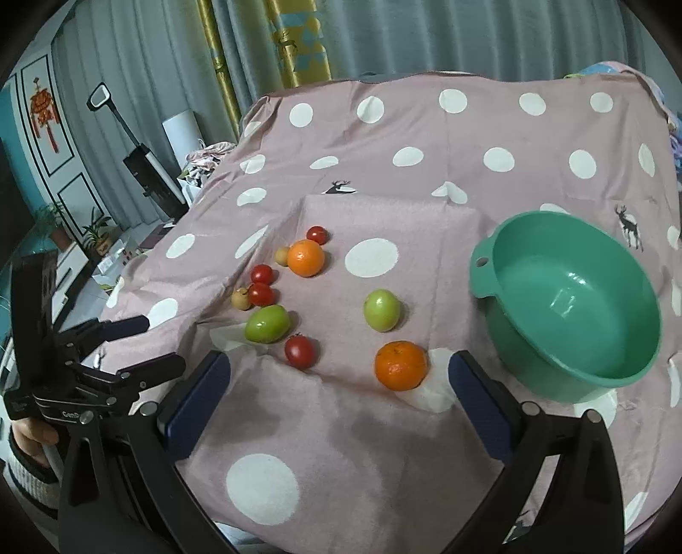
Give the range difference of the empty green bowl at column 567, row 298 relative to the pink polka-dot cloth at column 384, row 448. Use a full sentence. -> From the viewpoint, the empty green bowl at column 567, row 298 is farther than the pink polka-dot cloth at column 384, row 448 by approximately 6.2 centimetres.
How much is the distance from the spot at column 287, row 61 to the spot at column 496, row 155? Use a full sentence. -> The spot at column 287, row 61 and the spot at column 496, row 155 are 86.9 centimetres apart.
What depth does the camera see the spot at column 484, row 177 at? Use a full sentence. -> The spot at column 484, row 177 is at a depth of 42.4 centimetres.
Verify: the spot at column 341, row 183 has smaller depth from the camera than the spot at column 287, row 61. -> Yes
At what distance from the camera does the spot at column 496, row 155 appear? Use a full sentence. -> The camera is separated from the spot at column 496, row 155 by 43.9 centimetres.
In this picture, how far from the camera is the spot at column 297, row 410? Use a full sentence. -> In this image, the depth of the spot at column 297, row 410 is roughly 19.1 centimetres.
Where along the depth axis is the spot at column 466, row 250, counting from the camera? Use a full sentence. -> The photo places the spot at column 466, row 250 at a depth of 27.2 centimetres.
